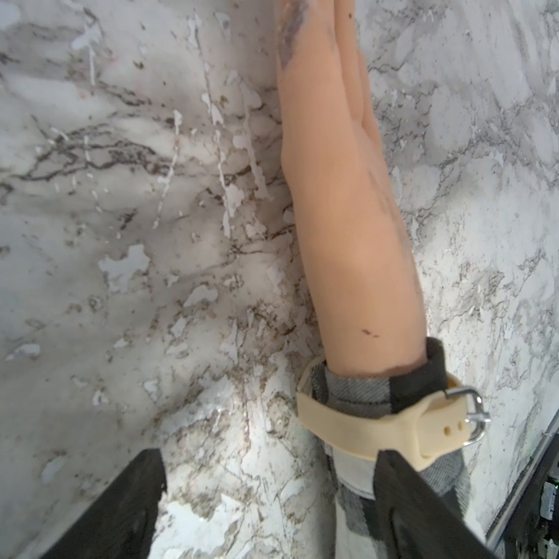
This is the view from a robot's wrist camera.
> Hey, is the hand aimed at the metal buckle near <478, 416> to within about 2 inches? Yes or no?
No
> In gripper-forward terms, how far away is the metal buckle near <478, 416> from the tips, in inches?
Approximately 0.9 inches
